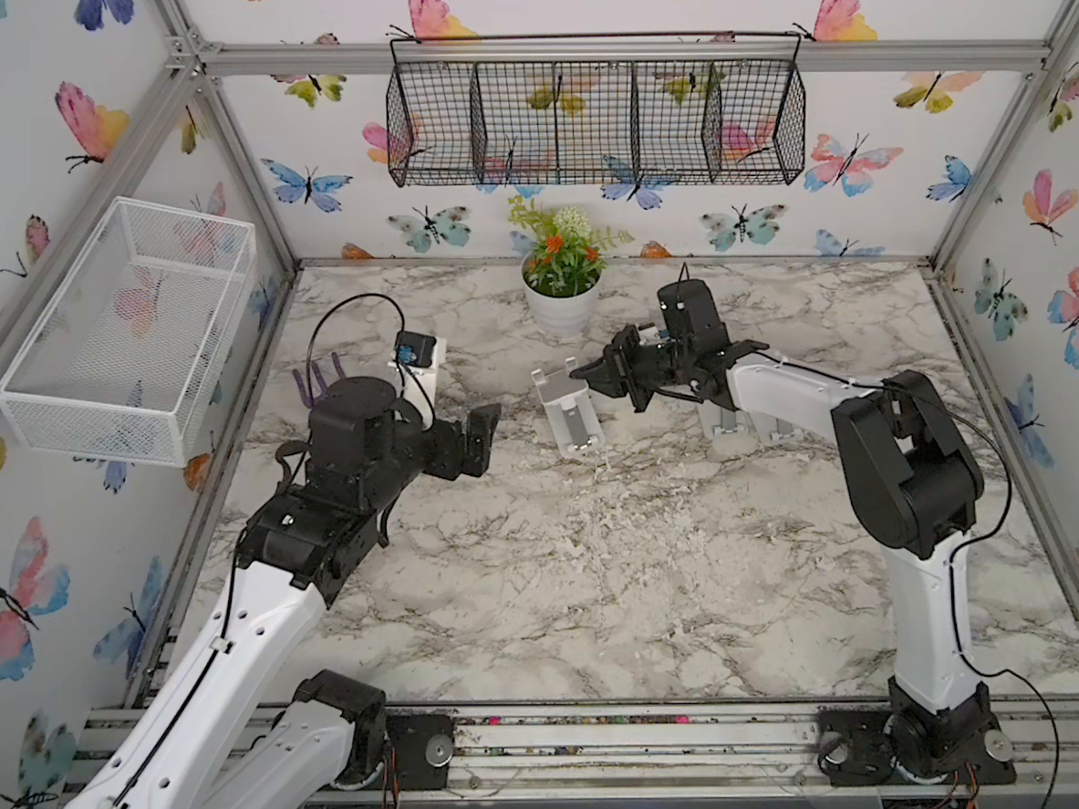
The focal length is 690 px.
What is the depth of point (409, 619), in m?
0.85
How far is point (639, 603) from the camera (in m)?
0.86
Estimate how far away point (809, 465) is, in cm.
98.4
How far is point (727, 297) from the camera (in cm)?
118.7
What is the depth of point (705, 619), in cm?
85.0
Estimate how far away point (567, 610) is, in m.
0.86
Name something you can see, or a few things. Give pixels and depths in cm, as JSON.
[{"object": "green artificial plant", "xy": [567, 260], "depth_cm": 98.3}, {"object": "white flower pot", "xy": [555, 316], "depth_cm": 108.2}]
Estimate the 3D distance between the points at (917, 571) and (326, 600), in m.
0.48
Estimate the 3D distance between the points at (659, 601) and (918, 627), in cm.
33.0
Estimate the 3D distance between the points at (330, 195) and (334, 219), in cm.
5.0
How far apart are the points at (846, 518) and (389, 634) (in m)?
0.61
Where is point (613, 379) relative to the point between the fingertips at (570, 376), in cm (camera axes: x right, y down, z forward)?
5.6, 0.0, -6.1
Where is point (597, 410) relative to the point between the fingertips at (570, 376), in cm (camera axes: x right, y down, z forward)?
4.0, 6.0, 10.3
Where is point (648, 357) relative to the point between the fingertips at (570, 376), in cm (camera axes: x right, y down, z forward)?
10.0, -2.9, -7.5
